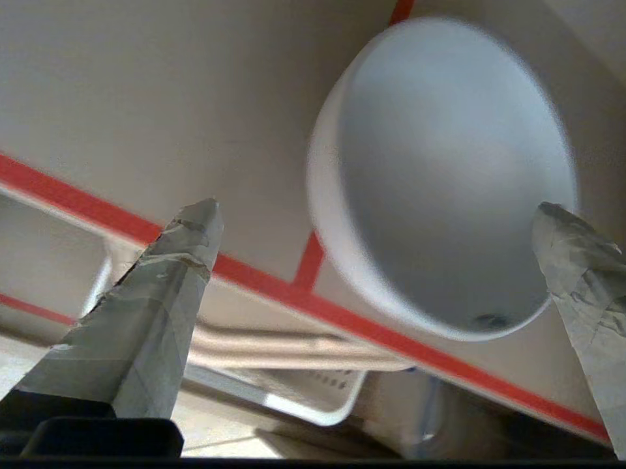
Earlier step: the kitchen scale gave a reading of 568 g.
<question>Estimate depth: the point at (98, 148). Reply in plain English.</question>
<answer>About 15.6 cm.</answer>
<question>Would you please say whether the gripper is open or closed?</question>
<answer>It is open</answer>
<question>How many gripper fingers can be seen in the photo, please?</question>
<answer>There are two gripper fingers visible.</answer>
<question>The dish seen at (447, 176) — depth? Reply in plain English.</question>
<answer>It's roughly 19.4 cm from the lens.</answer>
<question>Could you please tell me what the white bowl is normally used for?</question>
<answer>Holding food or liquids</answer>
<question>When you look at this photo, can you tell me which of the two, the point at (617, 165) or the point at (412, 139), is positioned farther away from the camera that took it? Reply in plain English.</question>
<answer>I think the point at (617, 165).</answer>
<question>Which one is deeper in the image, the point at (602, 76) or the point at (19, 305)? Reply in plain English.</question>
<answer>Looks like the point at (19, 305).</answer>
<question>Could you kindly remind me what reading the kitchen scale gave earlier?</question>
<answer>The kitchen scale gave a reading of 568 g.</answer>
